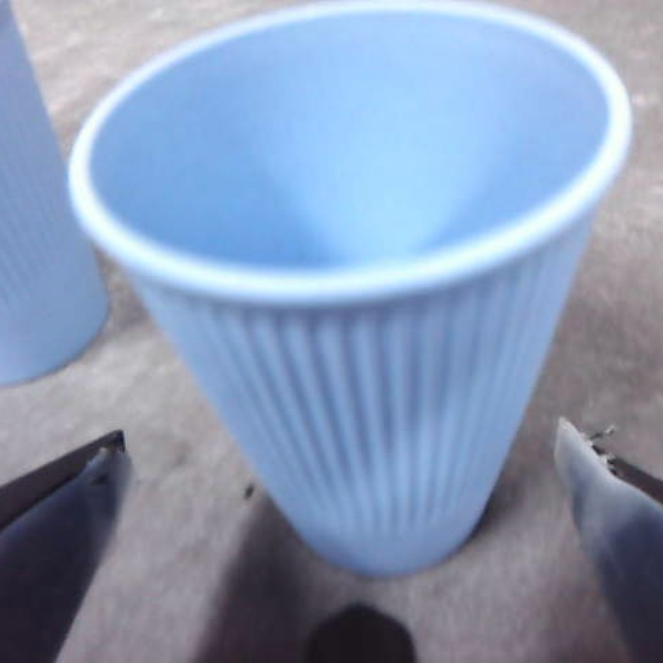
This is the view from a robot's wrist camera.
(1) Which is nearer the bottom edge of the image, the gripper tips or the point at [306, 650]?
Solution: the point at [306, 650]
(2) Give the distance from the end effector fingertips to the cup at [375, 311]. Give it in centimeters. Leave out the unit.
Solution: 6.7
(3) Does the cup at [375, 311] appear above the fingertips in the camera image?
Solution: yes
